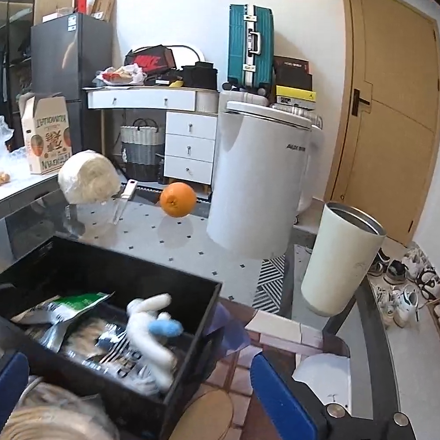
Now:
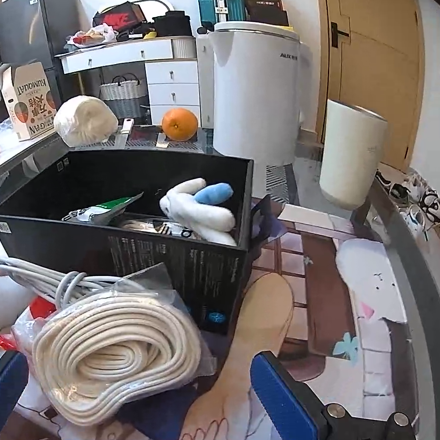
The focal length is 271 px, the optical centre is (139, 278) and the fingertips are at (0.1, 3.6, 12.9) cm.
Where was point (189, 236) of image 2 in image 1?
[136, 361]
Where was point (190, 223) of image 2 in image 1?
[140, 350]
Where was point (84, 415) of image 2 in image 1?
out of view
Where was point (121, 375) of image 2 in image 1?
out of view
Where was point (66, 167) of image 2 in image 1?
[49, 251]
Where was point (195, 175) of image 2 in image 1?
[164, 289]
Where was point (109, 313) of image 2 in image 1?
[50, 426]
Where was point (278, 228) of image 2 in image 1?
[241, 341]
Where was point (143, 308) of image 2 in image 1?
[77, 430]
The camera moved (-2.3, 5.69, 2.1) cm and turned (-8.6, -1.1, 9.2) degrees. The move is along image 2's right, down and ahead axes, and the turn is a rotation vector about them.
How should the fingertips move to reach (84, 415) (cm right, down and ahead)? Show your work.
Match in image 1: out of view, so can't triangulate
Estimated depth ≈ 12.8 cm
Right of the camera ≈ -3.0 cm
Down from the camera ≈ 7.2 cm
From the fingertips = (right, down, depth) - fingertips = (-3.0, 7.2, 12.8) - (0.1, 3.6, 12.9) = (-3.1, 3.6, -0.1) cm
Between the fingers? no
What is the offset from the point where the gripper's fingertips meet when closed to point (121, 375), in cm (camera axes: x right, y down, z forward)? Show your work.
Match in image 1: out of view, so can't triangulate
Estimated depth ≈ 12.6 cm
Right of the camera ≈ -0.9 cm
Down from the camera ≈ 4.7 cm
From the fingertips = (right, down, depth) - fingertips = (-0.9, 4.7, 12.6) - (0.1, 3.6, 12.9) = (-1.0, 1.1, -0.3) cm
Between the fingers? yes
